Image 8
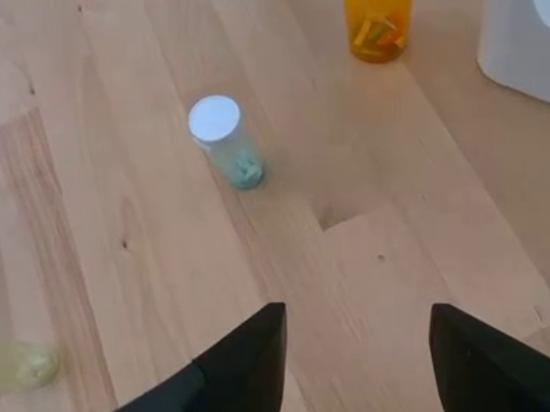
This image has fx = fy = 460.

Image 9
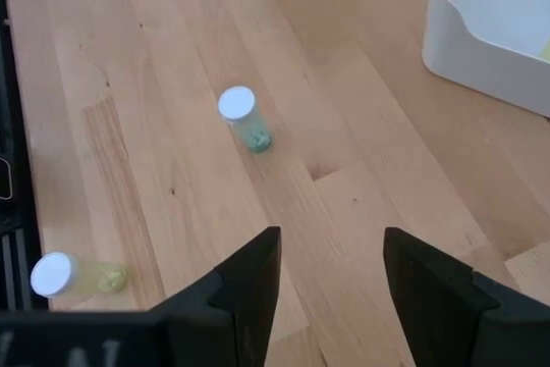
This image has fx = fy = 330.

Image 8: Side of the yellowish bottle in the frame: right.
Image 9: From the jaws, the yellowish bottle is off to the left as seen in the photo.
